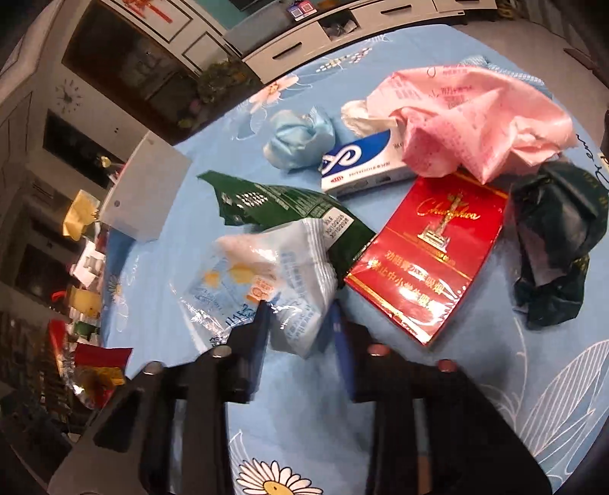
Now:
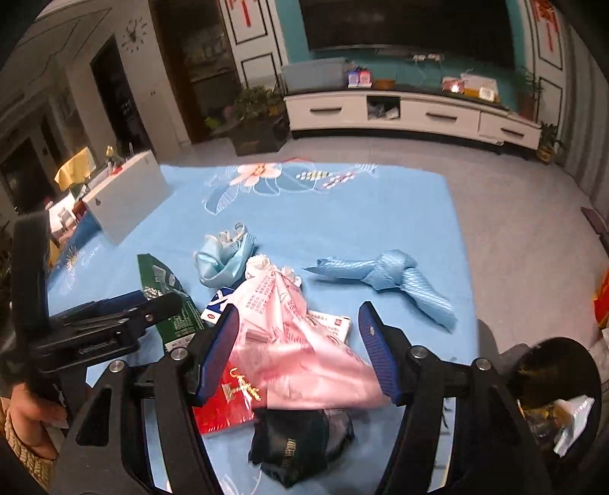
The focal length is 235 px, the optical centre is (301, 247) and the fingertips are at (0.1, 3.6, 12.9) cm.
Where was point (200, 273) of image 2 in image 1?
[294, 145]
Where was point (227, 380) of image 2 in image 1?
[420, 225]
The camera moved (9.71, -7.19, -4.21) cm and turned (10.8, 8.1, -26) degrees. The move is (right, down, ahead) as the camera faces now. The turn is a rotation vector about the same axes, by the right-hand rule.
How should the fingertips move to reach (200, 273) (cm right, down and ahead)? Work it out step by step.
Same point in image 1: (294, 145)
Lens distortion: too large to triangulate
Depth ≈ 22.0 cm
Right of the camera ≈ -10.1 cm
Down from the camera ≈ 2.7 cm
From the fingertips = (right, down, depth) − fingertips = (-10.1, 2.7, 22.0) − (0.1, 3.6, 12.9) = (-10.2, -0.9, 9.1) cm
If I closed now, would that point be between the fingertips? no
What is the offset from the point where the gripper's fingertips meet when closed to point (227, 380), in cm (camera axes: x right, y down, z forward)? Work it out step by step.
Same point in image 1: (420, 225)
Lens distortion: too large to triangulate
Depth ≈ 15.5 cm
Right of the camera ≈ -5.8 cm
Down from the camera ≈ 10.4 cm
From the fingertips = (right, down, depth) − fingertips = (-5.8, 10.4, 15.5) − (0.1, 3.6, 12.9) = (-5.9, 6.8, 2.6) cm
If I closed now, would that point be between the fingertips? no
